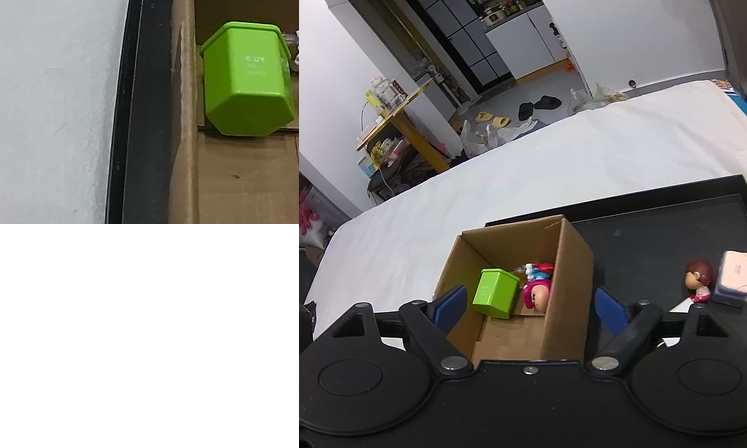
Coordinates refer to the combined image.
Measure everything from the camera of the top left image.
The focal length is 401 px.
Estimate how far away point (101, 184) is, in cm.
25.0
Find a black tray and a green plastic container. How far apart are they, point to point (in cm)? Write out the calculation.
Black tray: at (132, 90), depth ≈ 27.6 cm
Green plastic container: at (246, 79), depth ≈ 20.2 cm
Offset across the image ≈ 6.8 cm
Depth offset = 27.6 - 20.2 = 7.4 cm
Distance = √(offset across the image² + depth offset²) = √(6.8² + 7.4²) = 10.0 cm
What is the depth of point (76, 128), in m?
0.27
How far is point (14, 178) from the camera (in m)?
0.25
